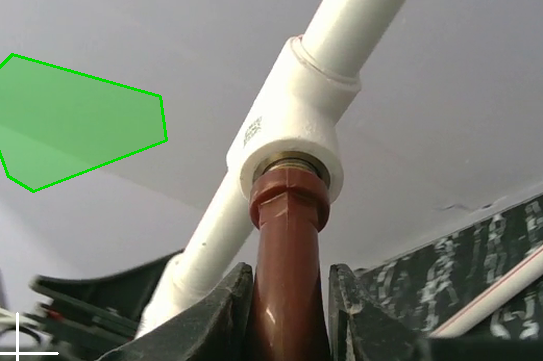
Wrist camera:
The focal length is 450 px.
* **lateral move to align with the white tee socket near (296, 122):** right by 2 mm
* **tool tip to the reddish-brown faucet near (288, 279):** 30 mm
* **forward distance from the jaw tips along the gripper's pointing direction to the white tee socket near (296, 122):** 43 mm
